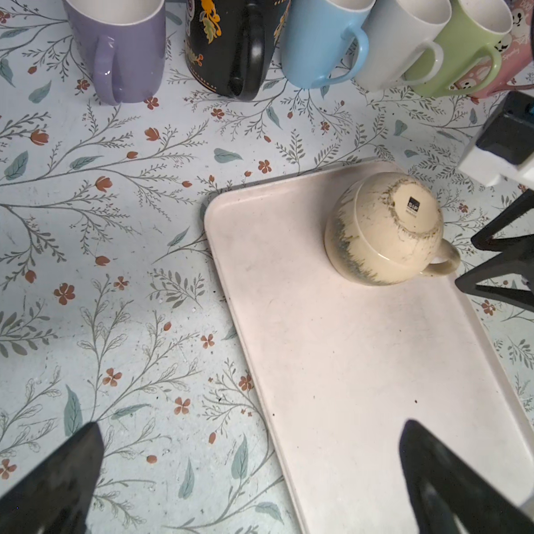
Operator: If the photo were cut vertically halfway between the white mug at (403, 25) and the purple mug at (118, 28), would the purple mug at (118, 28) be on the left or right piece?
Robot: left
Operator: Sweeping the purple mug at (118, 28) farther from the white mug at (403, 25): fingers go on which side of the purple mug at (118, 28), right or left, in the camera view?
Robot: right
